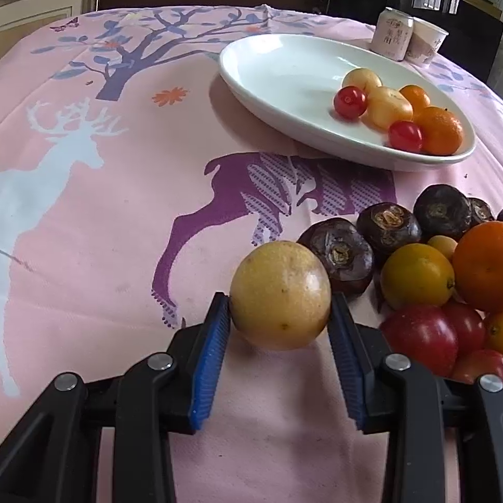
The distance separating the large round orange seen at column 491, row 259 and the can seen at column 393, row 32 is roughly 478 mm.
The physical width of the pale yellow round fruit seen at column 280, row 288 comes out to 35 mm.
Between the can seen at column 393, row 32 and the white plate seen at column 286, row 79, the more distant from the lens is the can.
